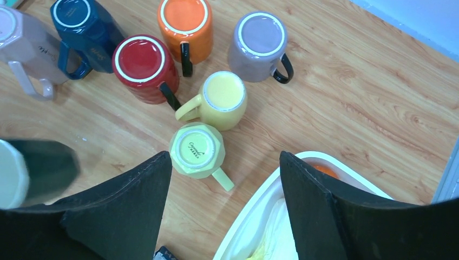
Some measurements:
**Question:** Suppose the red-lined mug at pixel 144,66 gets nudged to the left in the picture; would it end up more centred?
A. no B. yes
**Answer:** A.

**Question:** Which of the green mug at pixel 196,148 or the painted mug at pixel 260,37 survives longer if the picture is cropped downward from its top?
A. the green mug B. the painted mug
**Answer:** A.

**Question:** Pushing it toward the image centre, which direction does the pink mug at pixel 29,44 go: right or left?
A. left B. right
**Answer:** B.

